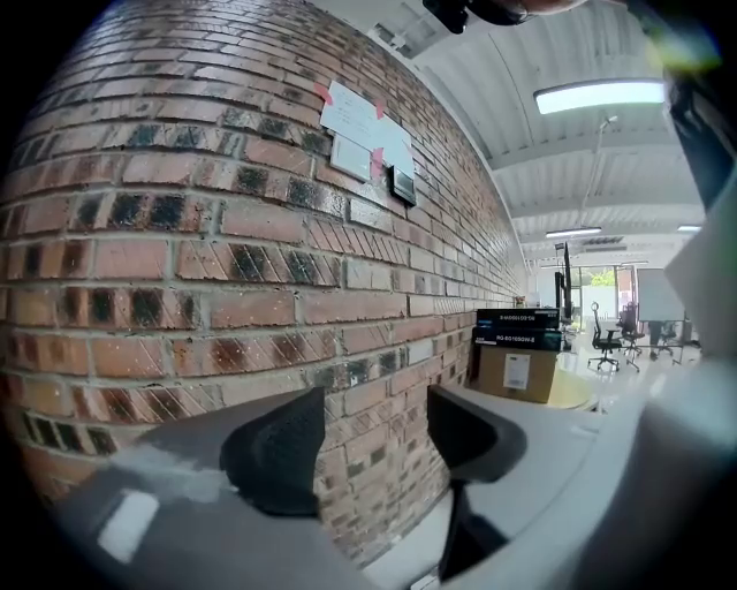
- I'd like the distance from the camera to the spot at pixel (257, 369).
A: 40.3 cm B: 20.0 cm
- B
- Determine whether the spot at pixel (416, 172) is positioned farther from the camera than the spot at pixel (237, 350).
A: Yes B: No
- A
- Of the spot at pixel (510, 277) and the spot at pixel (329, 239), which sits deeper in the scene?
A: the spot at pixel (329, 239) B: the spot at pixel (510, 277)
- B
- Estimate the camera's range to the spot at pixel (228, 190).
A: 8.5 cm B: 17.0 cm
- B
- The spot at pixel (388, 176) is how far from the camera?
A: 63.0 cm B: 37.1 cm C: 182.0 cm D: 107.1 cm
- B
